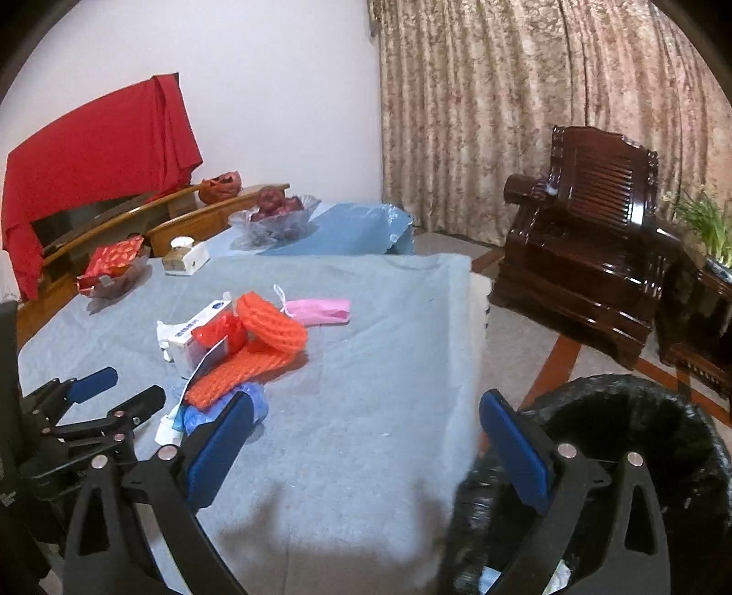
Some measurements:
What is the distance between the camera and the spot at (x=235, y=215)?
a: 34 centimetres
b: 71 centimetres
=> b
Which one is more in the foreground, the spot at (x=515, y=145) or the spot at (x=418, y=175)?
a: the spot at (x=515, y=145)
b: the spot at (x=418, y=175)
=> a
How far is the spot at (x=413, y=194) from me, looking through this camera?
a: 105 centimetres
b: 231 centimetres
=> b
I need to know: is the spot at (x=433, y=262) nearer the camera than the spot at (x=462, y=230) is?
a: No
b: Yes
=> b
